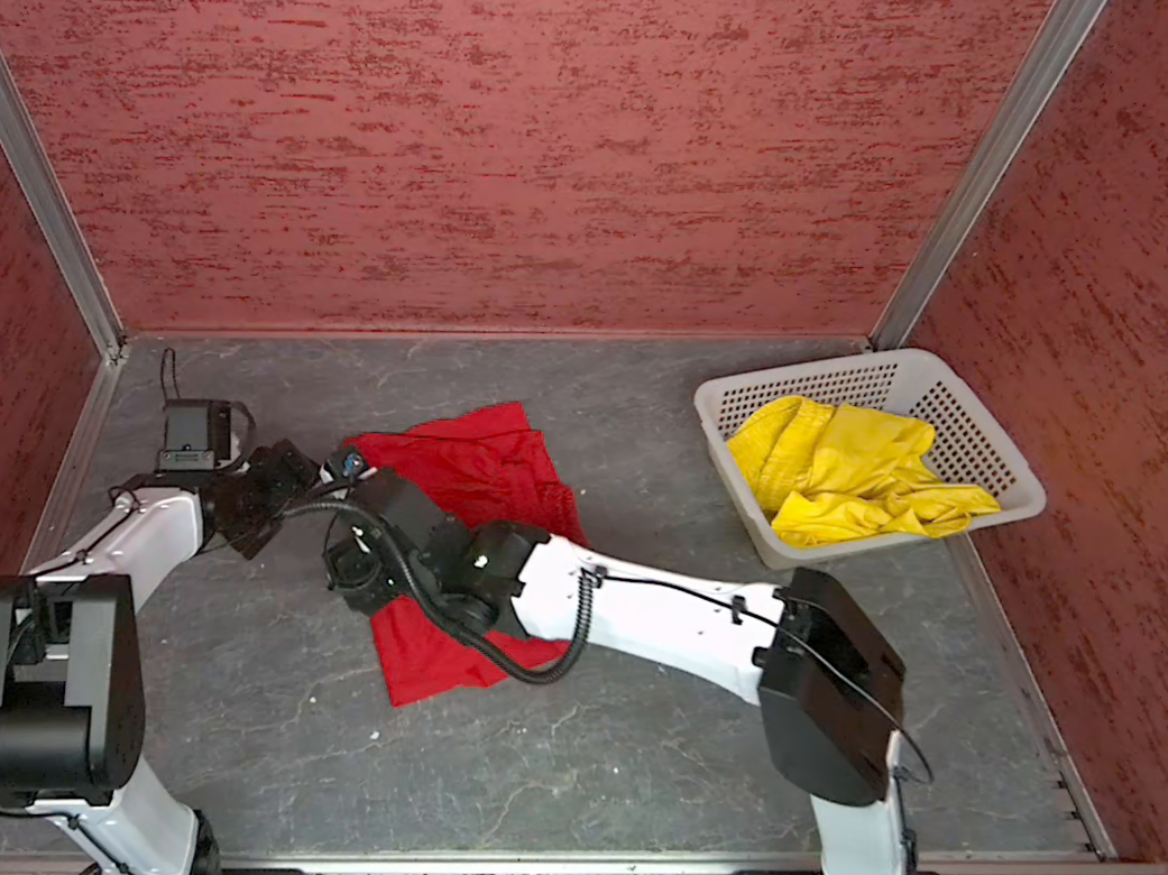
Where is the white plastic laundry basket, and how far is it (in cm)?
(914, 387), 109.4 cm
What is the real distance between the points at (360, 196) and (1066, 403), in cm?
87.7
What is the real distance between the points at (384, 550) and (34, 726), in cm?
26.5
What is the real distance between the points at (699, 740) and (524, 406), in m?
0.487
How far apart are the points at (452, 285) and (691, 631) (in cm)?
77.9
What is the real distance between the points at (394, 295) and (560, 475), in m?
0.377
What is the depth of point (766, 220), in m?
1.109
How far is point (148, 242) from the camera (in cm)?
114.5
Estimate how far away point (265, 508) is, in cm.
85.9
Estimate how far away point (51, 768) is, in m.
0.463
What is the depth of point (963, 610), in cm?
96.8
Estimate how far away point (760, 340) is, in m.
1.251
